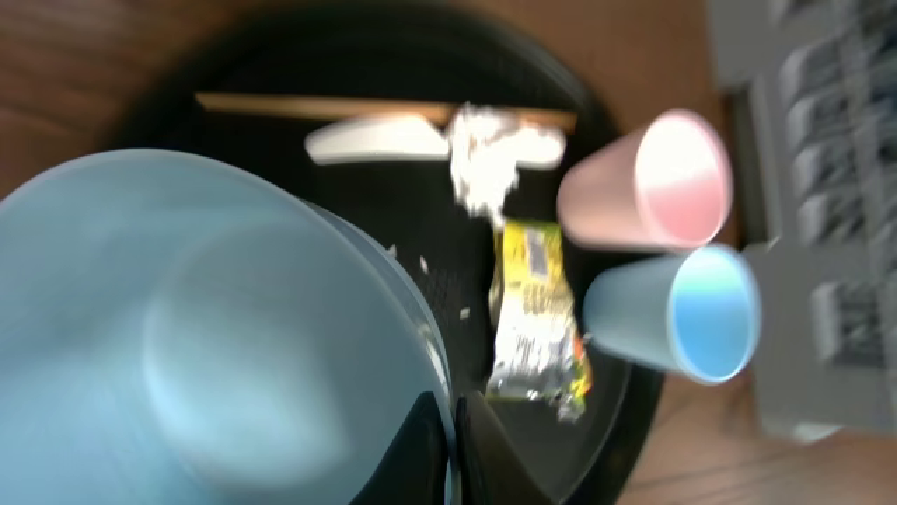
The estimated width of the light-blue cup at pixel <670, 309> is 6.8 centimeters.
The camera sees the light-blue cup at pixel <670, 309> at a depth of 24.5 centimeters.
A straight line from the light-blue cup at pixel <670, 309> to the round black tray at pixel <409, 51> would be 21.4 centimeters long.
